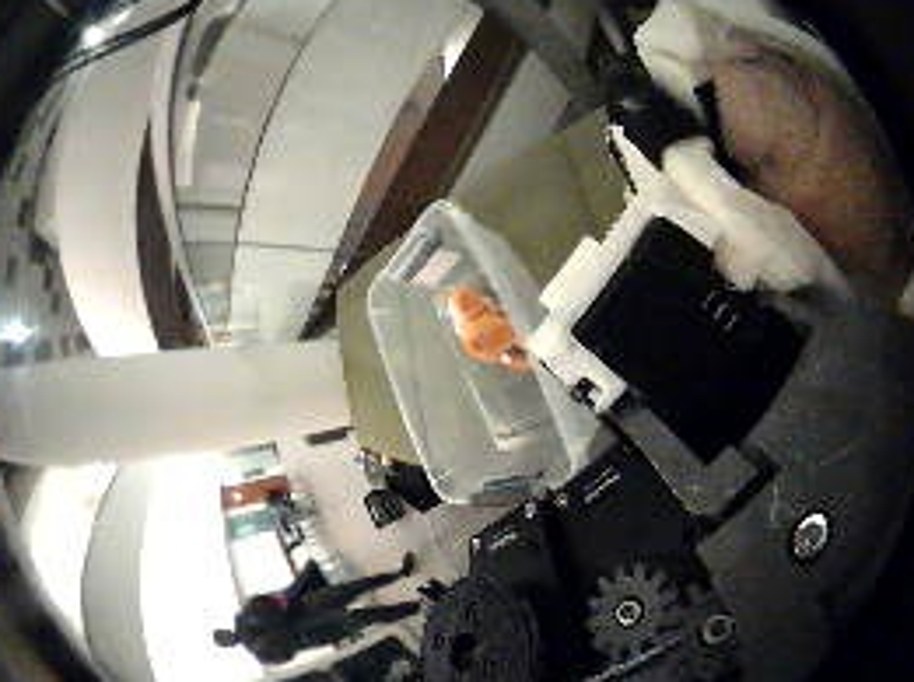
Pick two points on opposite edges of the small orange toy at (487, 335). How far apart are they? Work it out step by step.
Real size ≈ 16.1 cm
Opposite edges: (463, 287), (502, 365)
Apparent size = √((502 − 463)² + (365 − 287)²) = 87 px
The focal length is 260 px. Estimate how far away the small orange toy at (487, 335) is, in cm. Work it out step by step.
Distance = focal length × real size / apparent size = 260 × 16.1 / 87 = 48.1 cm
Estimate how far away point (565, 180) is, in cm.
41.7
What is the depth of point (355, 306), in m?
1.063
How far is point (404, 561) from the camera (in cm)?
178.9
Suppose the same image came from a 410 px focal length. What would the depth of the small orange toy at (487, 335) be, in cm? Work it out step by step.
Distance = focal length × real size / apparent size = 410 × 16.1 / 87 = 75.9 cm
